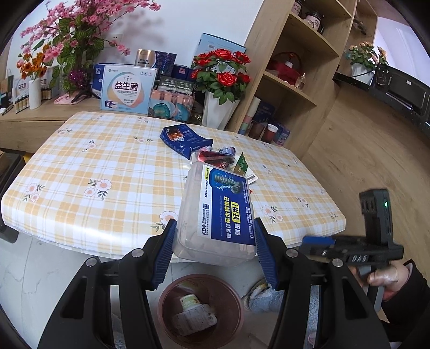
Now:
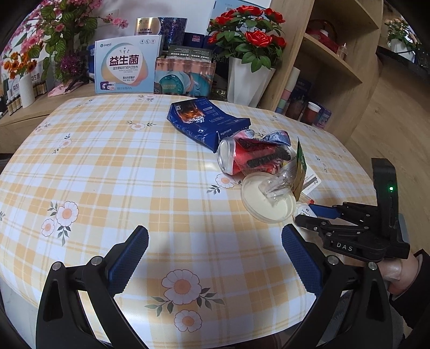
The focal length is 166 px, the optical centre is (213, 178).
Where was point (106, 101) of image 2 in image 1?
[114, 119]
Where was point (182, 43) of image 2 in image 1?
[171, 74]
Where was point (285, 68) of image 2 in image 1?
[247, 99]
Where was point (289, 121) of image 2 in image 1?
[248, 140]
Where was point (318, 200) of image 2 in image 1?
[256, 191]
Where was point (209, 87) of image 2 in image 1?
[188, 114]
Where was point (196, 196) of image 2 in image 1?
[177, 181]
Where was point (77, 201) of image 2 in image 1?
[110, 179]
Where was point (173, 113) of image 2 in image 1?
[164, 134]
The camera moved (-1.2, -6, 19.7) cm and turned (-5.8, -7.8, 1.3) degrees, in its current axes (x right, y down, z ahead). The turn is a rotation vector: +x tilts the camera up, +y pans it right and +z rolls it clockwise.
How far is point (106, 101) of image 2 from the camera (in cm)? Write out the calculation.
Same point in image 1: (114, 119)
Lens distortion: too large to triangulate
Depth by eye ≈ 37.9 cm
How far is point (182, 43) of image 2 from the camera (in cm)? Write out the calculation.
Same point in image 1: (171, 74)
Lens distortion: too large to triangulate
Depth by eye ≈ 53.5 cm
